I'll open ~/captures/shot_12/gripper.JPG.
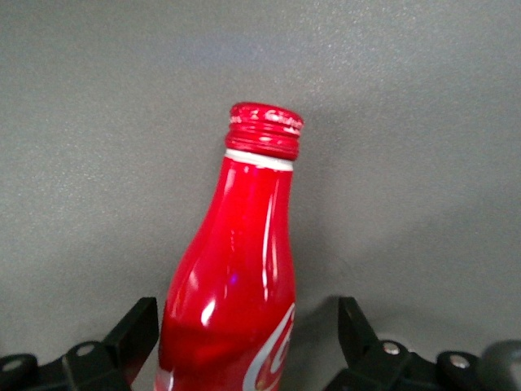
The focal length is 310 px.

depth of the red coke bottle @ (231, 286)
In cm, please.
11.2 cm.
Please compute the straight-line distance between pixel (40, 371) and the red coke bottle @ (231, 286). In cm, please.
6.3 cm.
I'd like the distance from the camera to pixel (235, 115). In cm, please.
12.2 cm.
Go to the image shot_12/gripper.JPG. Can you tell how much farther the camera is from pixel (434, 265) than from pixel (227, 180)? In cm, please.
3.2 cm.
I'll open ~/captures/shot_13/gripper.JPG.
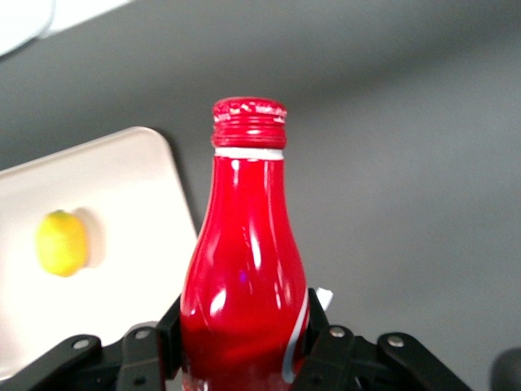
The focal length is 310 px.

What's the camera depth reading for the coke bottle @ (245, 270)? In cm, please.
11.5 cm.
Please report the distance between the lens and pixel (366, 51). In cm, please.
38.2 cm.
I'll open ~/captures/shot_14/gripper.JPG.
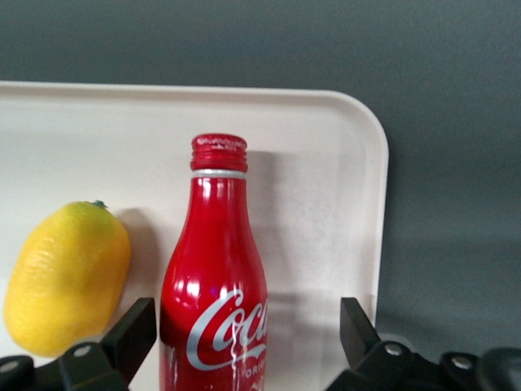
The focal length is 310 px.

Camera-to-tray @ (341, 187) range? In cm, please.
18.4 cm.
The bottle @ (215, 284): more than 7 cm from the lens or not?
Yes.
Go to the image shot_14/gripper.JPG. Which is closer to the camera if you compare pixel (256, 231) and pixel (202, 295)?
Pixel (202, 295).
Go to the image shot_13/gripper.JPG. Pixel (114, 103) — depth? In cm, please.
40.2 cm.
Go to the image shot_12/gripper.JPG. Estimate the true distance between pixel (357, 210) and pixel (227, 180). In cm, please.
6.6 cm.
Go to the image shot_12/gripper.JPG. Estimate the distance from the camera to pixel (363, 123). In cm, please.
14.5 cm.
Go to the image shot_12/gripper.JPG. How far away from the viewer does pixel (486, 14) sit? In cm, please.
14.0 cm.
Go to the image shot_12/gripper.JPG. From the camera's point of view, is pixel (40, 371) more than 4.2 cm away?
Yes.
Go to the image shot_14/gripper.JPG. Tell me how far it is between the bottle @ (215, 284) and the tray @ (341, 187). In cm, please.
9.4 cm.
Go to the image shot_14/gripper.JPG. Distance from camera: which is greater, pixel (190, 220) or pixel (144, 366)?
Pixel (144, 366).
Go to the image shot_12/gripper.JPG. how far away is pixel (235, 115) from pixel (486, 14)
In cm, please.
12.4 cm.
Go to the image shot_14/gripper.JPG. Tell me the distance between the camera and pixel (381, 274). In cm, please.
17.9 cm.
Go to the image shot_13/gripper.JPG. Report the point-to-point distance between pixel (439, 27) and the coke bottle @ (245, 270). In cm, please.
41.2 cm.
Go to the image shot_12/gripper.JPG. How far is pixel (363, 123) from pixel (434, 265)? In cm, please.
7.7 cm.
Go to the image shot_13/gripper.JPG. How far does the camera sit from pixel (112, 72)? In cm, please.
40.0 cm.
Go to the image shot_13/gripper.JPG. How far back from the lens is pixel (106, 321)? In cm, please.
41.9 cm.
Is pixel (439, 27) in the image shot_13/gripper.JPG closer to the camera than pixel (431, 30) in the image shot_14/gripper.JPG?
No.
